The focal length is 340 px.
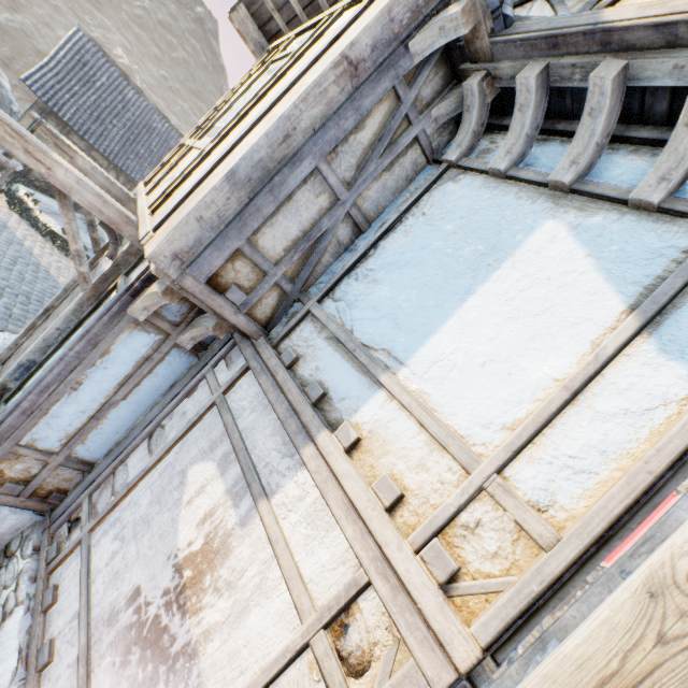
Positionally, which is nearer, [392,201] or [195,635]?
[195,635]

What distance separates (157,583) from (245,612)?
910 millimetres

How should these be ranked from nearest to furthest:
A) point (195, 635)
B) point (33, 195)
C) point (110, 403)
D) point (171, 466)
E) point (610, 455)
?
point (610, 455)
point (195, 635)
point (171, 466)
point (110, 403)
point (33, 195)

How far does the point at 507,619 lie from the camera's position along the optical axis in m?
1.43

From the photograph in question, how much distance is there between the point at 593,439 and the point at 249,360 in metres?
2.56

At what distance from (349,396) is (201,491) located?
146cm

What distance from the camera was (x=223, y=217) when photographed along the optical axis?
2682mm

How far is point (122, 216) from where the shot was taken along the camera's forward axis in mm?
3393

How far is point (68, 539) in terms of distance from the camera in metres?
3.36

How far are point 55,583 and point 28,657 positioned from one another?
1.66 ft

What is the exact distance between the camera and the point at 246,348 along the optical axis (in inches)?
128

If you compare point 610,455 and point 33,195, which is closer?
point 610,455

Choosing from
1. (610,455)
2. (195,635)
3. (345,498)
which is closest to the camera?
(610,455)

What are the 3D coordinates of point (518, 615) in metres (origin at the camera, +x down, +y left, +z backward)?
(1.13, -0.73, -1.43)

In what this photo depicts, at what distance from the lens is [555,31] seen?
220cm

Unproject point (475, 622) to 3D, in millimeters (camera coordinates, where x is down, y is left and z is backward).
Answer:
(1211, -572, -1493)

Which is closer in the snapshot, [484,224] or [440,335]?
[440,335]

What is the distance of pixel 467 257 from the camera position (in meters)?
2.49

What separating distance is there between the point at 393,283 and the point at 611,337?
1459mm

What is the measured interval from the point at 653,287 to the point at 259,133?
2726 mm

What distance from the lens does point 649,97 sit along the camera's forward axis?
2.07 metres

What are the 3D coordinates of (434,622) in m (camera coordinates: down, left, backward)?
(1.25, -0.41, -1.54)

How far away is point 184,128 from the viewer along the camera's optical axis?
69312 millimetres
